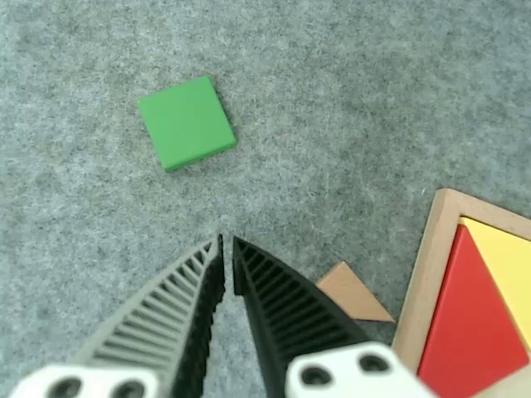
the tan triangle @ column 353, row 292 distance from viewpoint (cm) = 16.6
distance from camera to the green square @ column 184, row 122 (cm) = 17.2
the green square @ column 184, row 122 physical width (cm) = 3.6
